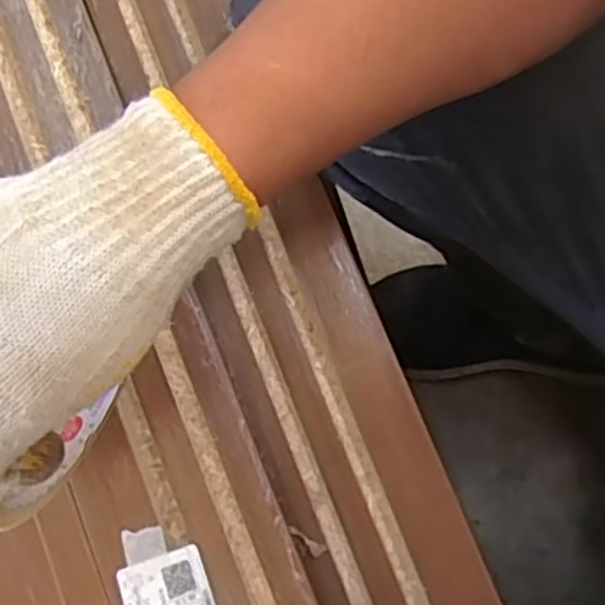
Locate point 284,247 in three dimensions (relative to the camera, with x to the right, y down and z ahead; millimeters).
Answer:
(-10, -32, 424)

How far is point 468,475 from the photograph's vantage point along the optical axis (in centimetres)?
69.1

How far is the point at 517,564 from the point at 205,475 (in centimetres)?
41.2

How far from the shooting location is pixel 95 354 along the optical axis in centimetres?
20.8

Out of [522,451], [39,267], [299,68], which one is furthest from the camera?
[522,451]

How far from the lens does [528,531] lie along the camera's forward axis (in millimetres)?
686

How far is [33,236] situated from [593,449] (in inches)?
24.15

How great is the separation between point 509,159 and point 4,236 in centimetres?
24.2

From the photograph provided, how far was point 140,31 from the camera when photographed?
16.70 inches

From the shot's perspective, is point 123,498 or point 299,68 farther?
point 123,498

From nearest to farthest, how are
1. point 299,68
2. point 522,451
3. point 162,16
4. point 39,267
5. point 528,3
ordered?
point 39,267 → point 299,68 → point 528,3 → point 162,16 → point 522,451

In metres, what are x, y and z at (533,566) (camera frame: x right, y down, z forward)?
(0.198, 0.225, 0.682)

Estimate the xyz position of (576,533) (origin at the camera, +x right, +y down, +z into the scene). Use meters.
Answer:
(0.236, 0.198, 0.686)

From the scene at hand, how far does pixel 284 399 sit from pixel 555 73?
21.5 centimetres

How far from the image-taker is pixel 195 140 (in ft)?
0.694

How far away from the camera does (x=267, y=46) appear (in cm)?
22.5

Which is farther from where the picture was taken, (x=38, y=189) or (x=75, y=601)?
(x=75, y=601)

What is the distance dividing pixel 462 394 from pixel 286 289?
0.327 meters

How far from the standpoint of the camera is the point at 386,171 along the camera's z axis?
0.373 m

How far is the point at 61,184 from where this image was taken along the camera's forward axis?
8.08 inches

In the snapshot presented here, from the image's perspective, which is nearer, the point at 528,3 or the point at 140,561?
the point at 528,3

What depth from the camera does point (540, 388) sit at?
2.295 feet

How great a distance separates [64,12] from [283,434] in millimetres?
259
